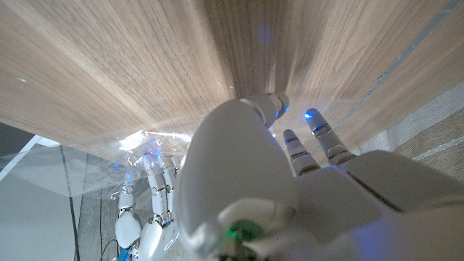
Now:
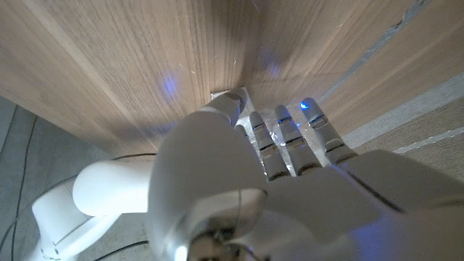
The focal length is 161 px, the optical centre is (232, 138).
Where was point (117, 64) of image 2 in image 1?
[160, 99]
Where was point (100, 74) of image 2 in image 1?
[148, 112]
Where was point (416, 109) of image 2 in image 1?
out of view
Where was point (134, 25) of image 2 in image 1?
[172, 57]
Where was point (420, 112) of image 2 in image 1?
out of view
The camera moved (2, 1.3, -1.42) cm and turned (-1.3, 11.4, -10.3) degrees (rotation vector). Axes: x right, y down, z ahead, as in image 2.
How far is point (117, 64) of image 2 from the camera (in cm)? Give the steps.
In image 1: (160, 99)
Lens distortion: small, but non-square pixels can throw off triangulation
Depth ≈ 16.7 cm
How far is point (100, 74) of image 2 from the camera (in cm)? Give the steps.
In image 1: (148, 112)
Lens distortion: small, but non-square pixels can throw off triangulation
Depth ≈ 17.4 cm
